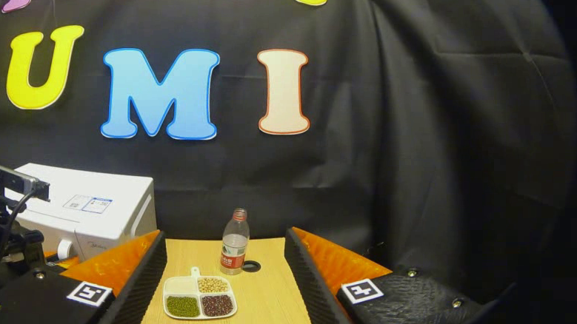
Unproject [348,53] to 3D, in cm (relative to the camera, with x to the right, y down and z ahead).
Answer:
(23.3, -40.9, 72.9)

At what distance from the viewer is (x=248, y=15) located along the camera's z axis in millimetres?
579

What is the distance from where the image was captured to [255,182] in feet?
2.31

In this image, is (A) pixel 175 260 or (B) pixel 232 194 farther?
(B) pixel 232 194

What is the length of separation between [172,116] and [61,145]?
0.37 metres

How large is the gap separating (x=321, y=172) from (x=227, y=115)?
36.7 centimetres

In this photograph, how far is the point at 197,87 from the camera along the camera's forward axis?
1.892 ft

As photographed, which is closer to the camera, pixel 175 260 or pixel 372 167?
pixel 175 260

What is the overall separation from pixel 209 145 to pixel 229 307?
18.93 inches

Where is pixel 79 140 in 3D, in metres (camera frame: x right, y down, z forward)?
(-0.573, -0.049, 0.466)

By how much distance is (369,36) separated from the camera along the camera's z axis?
2.375 feet

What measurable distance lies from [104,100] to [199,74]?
285 millimetres

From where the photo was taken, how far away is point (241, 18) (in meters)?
0.57

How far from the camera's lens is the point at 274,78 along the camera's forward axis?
65.6 cm

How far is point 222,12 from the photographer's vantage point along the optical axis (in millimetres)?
545

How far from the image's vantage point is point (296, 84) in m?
0.69
